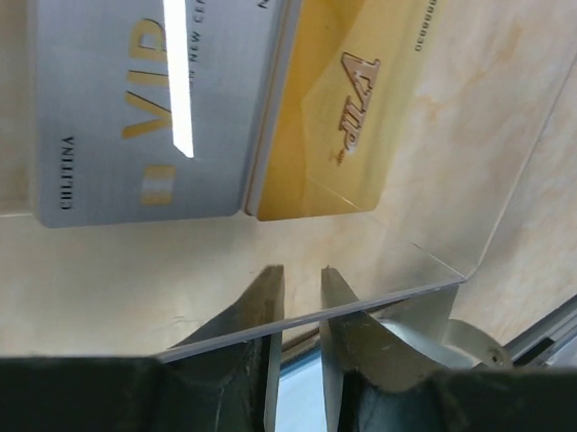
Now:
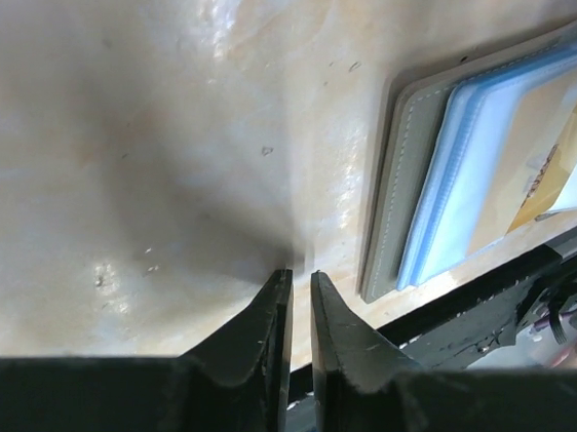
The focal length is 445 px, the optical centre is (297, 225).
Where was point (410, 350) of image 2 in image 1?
on the gripper
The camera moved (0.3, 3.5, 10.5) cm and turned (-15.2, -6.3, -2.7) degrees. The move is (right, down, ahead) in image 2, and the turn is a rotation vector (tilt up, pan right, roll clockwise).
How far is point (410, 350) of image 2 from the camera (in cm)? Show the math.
In image 1: it moves with the camera, so can't triangulate
Depth by eye ≈ 8.1 cm
